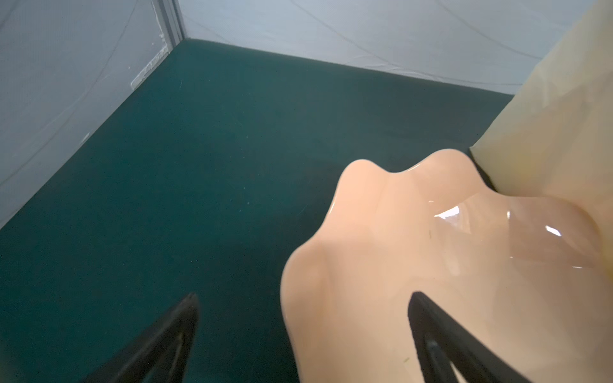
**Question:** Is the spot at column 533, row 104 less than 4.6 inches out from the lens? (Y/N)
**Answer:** N.

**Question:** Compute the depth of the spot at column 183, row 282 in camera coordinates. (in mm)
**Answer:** 170

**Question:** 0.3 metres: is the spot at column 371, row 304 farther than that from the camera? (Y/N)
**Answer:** N.

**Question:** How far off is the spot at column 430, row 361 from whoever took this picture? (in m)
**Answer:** 0.081

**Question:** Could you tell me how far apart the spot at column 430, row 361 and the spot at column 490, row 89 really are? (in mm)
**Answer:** 519

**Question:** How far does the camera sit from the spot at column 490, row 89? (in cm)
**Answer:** 41.6

